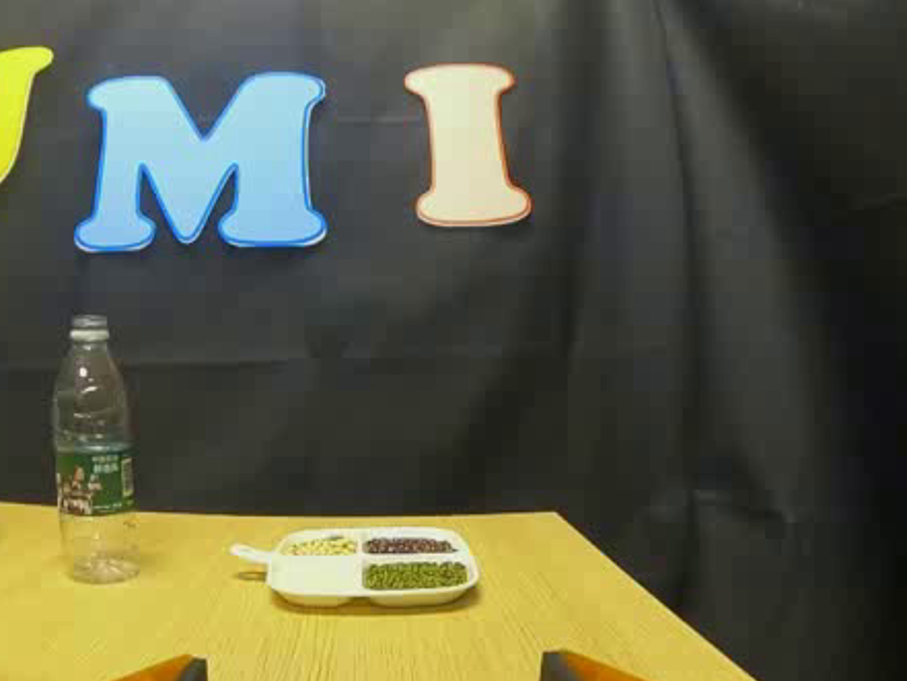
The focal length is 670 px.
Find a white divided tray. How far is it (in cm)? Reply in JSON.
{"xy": [311, 577], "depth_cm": 45.1}
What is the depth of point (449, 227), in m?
0.867
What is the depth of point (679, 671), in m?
0.310
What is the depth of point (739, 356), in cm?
70.7
